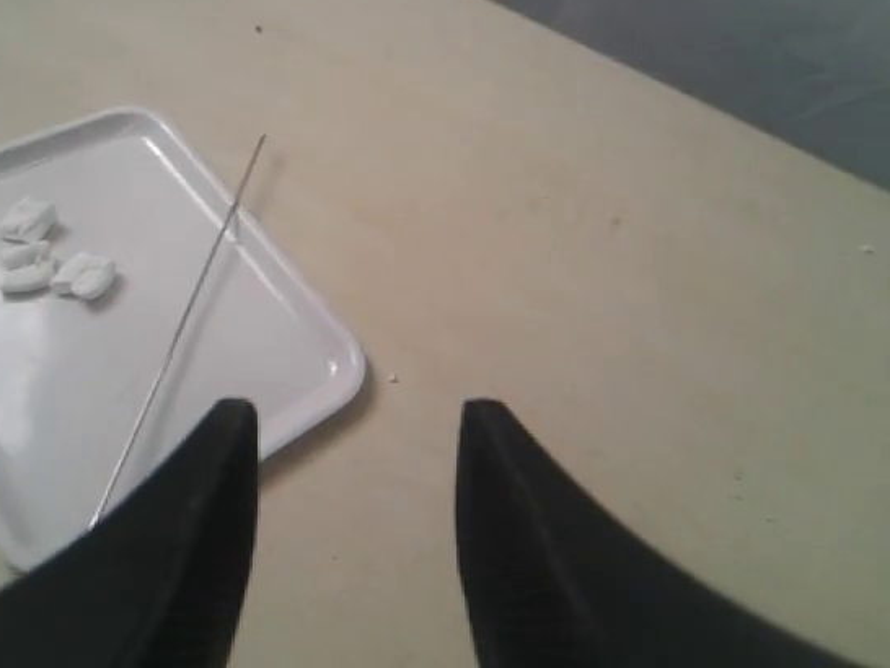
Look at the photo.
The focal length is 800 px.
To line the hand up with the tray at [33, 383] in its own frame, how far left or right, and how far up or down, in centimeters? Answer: Go 16.3 cm to the left and 13.6 cm down.
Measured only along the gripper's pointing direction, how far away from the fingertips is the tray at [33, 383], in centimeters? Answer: 25.6 cm forward.
